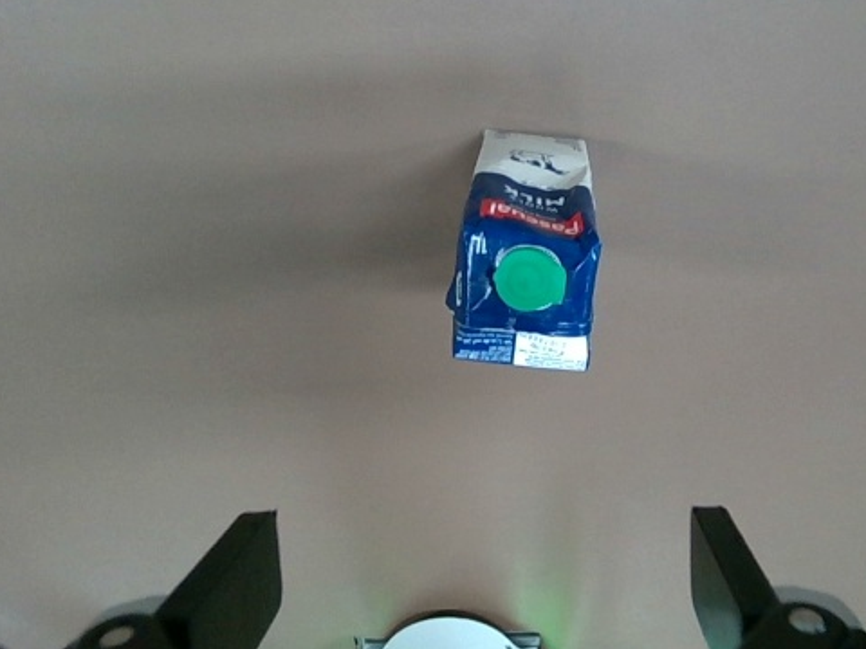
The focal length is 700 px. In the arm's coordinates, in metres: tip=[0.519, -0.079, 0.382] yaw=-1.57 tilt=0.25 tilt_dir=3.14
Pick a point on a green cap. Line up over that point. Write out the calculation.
Green cap: at (529, 273)
Spot straight below the gripper: (505, 246)
Gap right in the image ≈ 0.012 m
Gap up in the image ≈ -0.011 m
Image right, in the arm's axes = (cos(yaw), sin(yaw)) = (cos(-1.57), sin(-1.57)) = (0.001, -1.000)
Image up, in the arm's axes = (-sin(yaw), cos(yaw)) = (1.000, 0.001)
Move = gap right * image right + gap up * image up = 0.012 * (0.001, -1.000) + (-0.011) * (1.000, 0.001) = (-0.011, -0.012) m
Goal = tip + move = (0.519, -0.079) + (-0.011, -0.012) = (0.508, -0.091) m
Length of the move = sqrt((-0.011)^2 + (-0.012)^2) = 0.016 m
Lined up to begin with (within 0.02 m)? 0.016 < 0.02, so yes
